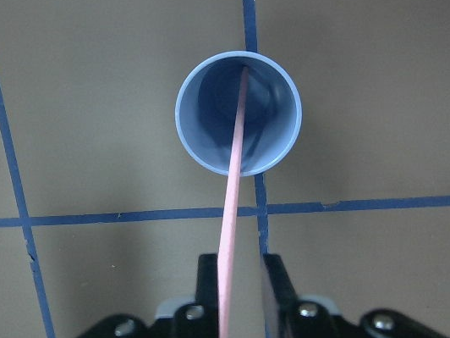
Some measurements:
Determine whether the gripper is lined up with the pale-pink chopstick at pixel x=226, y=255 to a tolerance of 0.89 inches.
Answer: Yes.
